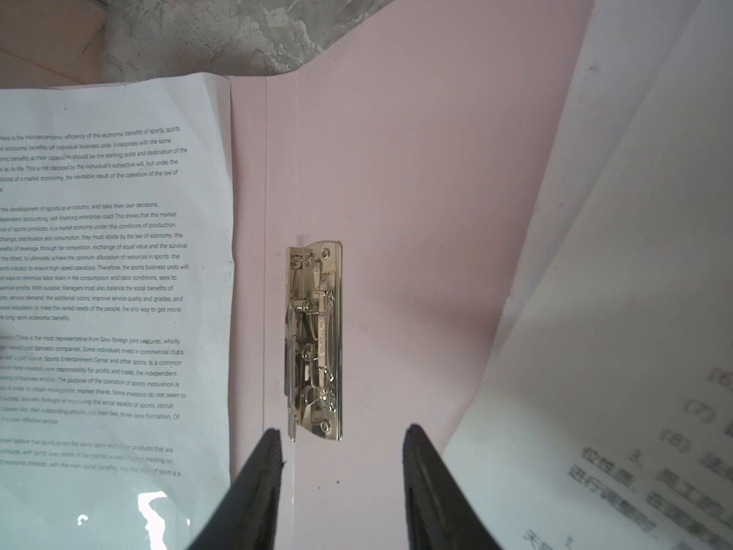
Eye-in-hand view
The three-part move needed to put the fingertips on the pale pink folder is 3 centimetres to the right, 7 centimetres up and 8 centimetres forward.
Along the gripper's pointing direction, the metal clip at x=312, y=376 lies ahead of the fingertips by 5 centimetres.
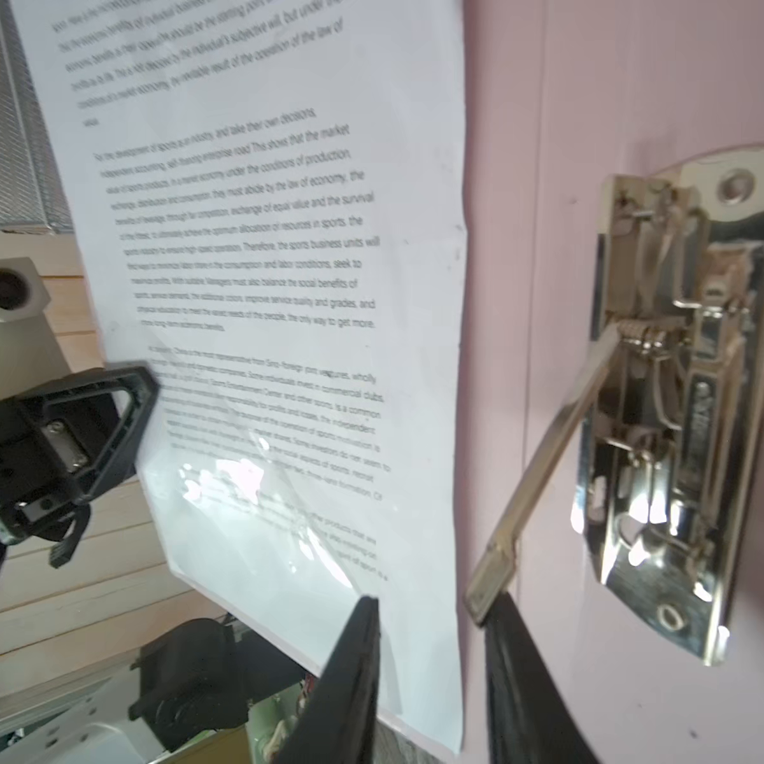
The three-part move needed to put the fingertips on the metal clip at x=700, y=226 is 5 centimetres to the right, 7 centimetres up and 2 centimetres forward.
